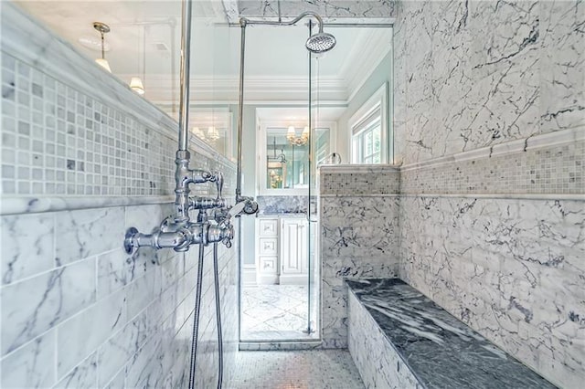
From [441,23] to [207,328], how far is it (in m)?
1.84

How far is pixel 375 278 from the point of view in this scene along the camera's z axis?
186 cm

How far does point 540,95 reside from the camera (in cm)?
86

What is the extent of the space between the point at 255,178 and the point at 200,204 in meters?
2.51

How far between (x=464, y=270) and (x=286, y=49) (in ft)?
7.91

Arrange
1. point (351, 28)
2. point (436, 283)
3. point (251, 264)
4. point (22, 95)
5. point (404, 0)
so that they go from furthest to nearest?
point (251, 264) > point (351, 28) > point (404, 0) > point (436, 283) > point (22, 95)

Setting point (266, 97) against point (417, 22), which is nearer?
point (417, 22)

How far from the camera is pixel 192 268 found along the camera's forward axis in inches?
40.5

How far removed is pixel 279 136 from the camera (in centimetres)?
361

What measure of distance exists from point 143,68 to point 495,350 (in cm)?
147

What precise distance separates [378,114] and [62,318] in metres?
2.32

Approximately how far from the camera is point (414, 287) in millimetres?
1668

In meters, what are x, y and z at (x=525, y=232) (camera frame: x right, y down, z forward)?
(0.77, 0.13, 0.90)

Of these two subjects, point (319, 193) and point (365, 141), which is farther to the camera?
point (365, 141)

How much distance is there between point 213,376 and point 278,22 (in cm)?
214

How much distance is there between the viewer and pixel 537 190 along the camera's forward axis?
0.86 metres

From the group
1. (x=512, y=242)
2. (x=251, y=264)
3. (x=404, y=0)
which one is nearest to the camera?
(x=512, y=242)

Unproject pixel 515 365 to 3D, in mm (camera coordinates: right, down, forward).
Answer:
(739, 567, 901)

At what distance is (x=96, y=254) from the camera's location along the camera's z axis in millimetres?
503

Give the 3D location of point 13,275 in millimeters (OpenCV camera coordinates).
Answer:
(-357, 103, 348)

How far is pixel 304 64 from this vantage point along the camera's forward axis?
9.59ft

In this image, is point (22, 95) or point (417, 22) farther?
point (417, 22)

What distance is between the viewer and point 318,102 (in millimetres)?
2906
